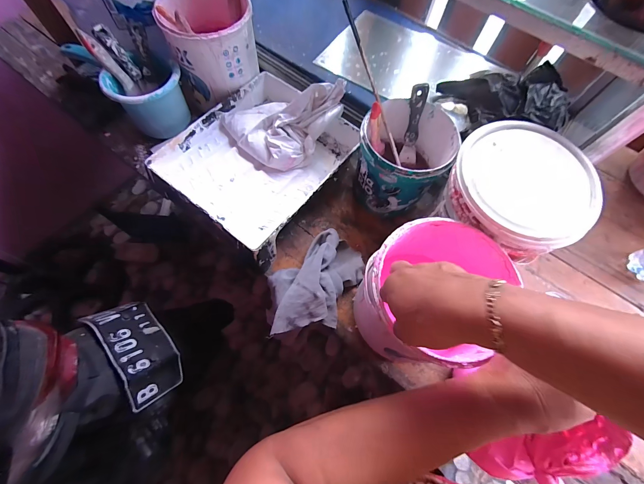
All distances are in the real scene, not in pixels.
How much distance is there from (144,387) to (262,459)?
16.67 inches

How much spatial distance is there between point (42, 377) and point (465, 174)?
2.043 ft

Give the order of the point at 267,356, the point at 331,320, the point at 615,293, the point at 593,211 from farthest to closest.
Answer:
the point at 267,356 → the point at 615,293 → the point at 331,320 → the point at 593,211

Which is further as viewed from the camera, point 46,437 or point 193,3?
point 193,3

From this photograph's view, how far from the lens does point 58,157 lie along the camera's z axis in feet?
3.367

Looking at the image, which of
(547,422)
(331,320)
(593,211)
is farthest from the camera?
(331,320)

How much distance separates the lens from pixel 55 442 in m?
0.412

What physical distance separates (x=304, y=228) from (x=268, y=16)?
62.3cm

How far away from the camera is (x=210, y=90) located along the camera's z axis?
60.6cm

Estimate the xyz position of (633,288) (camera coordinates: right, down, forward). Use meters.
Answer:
(0.598, 0.090, 0.552)

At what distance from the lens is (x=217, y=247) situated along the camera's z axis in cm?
118.4

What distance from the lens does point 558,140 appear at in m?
0.392

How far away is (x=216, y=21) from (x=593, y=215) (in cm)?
76.6

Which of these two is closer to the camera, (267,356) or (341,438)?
(341,438)

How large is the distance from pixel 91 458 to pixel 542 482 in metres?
0.778

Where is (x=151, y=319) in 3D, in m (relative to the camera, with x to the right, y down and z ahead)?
(-0.380, 0.172, 0.622)

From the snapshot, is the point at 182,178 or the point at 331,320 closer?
the point at 331,320

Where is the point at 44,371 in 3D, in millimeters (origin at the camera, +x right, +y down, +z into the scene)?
(-376, 174, 376)

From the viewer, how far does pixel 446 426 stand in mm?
241

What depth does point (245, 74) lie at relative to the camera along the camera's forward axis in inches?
23.65

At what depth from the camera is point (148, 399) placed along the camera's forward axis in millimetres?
539

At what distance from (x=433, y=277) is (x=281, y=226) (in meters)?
0.309

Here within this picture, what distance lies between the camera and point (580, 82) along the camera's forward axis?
64.0 cm
